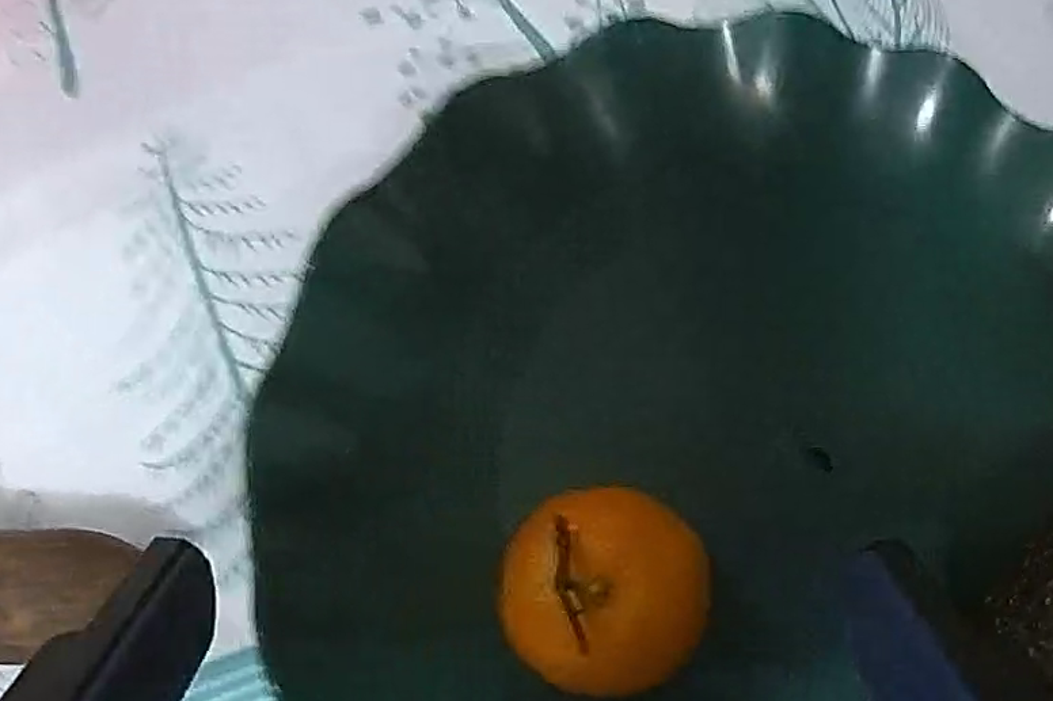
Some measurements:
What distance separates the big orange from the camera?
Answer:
5.4in
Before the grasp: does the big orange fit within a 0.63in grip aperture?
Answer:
no
